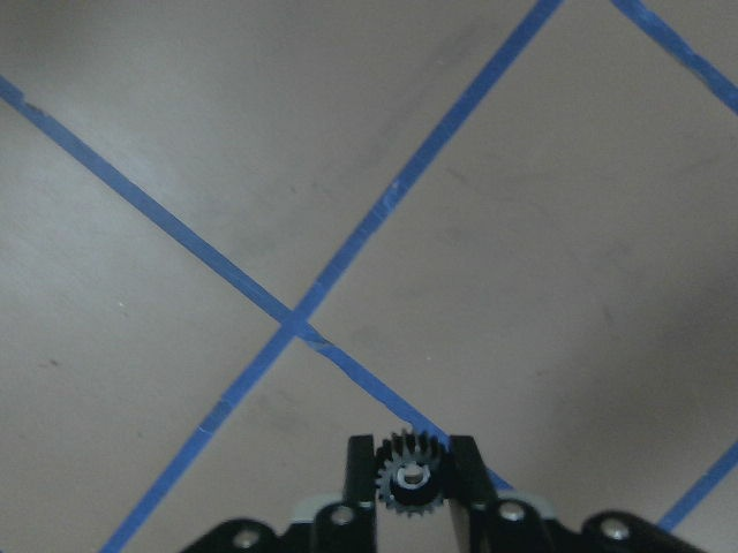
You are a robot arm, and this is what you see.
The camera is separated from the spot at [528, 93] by 0.276 metres.
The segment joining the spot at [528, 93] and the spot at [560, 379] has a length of 0.156 metres.
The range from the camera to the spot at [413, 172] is 0.285 metres.
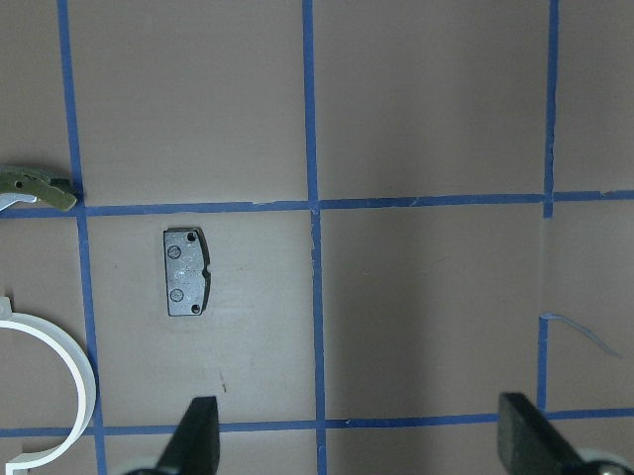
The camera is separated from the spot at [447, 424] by 0.502 metres.
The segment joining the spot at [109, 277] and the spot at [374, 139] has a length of 0.310 metres.
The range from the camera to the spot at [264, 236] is 0.475 metres.
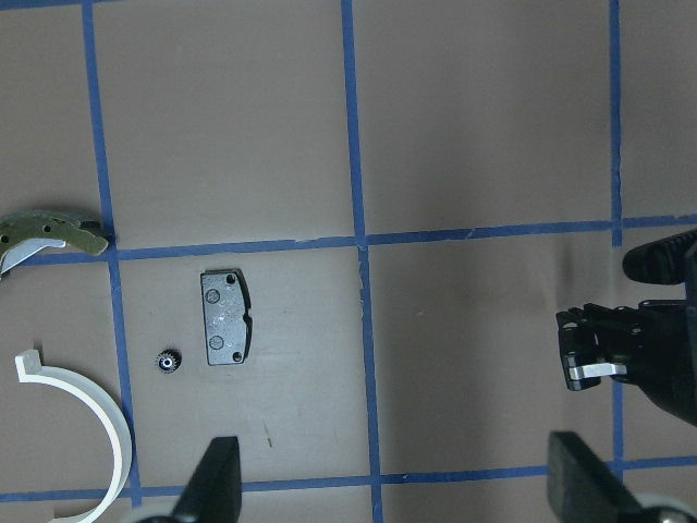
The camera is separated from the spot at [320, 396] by 0.495 metres.
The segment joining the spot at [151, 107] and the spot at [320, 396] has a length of 0.318 metres.
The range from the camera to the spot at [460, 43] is 0.462 metres.
